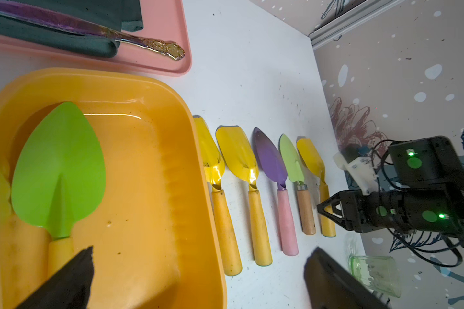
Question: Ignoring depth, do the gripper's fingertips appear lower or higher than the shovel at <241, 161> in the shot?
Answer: Lower.

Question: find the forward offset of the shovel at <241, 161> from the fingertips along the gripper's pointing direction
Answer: 212 mm.

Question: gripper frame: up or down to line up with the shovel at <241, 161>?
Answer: Down.

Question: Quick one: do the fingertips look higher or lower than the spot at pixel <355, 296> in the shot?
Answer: Higher.

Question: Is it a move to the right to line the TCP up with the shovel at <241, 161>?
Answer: Yes.

